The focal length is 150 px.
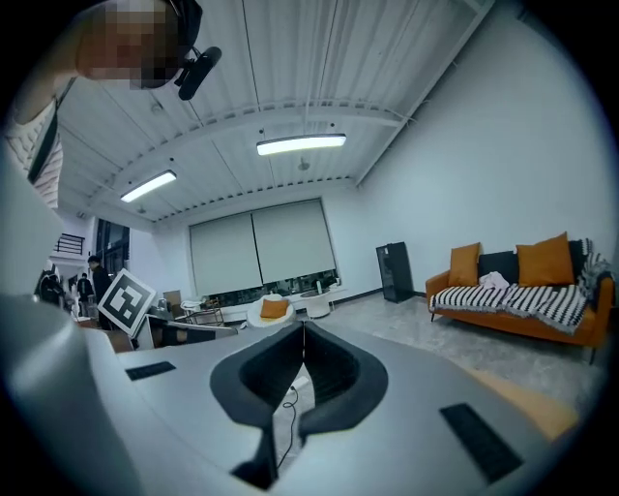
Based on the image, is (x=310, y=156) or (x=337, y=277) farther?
(x=337, y=277)

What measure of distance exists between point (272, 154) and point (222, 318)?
3397 millimetres

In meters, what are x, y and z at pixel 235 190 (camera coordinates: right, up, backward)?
(-1.521, 1.317, -2.855)

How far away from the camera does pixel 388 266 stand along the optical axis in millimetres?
2349

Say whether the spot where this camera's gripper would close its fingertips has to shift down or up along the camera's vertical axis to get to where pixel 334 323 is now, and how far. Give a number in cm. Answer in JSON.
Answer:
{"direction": "down", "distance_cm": 109.5}

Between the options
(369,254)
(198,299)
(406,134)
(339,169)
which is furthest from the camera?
(369,254)

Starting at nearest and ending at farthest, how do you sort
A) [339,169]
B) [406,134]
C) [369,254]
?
1. [406,134]
2. [339,169]
3. [369,254]

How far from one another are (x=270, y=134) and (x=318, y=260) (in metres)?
2.603

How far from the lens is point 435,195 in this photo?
4.971 feet

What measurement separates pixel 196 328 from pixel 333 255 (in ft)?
10.902

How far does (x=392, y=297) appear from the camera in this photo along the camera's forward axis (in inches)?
90.96

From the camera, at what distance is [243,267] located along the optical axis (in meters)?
3.156

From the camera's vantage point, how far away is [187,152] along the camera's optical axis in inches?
58.67

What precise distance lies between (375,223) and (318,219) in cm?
134.1

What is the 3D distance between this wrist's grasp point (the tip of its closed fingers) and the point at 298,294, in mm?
3245

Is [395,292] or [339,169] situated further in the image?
[339,169]

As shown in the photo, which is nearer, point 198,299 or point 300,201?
point 198,299

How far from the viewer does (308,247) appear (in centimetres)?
335.0

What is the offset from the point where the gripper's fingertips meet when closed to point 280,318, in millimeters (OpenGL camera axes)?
(-426, -1138, -2316)

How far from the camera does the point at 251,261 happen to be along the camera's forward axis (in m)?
3.193

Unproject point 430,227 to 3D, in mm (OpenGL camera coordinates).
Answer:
(1825, 346, -1719)

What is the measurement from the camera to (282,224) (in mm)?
3366

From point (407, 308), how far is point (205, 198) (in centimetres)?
439.9

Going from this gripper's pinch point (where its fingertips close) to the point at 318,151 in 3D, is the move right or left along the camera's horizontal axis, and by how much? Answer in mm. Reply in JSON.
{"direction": "right", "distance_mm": 240}

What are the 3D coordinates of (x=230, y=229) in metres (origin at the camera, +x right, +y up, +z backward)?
(-1.788, 0.521, -3.237)

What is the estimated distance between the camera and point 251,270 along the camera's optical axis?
3.168 m

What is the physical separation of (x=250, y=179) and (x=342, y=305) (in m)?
3.218
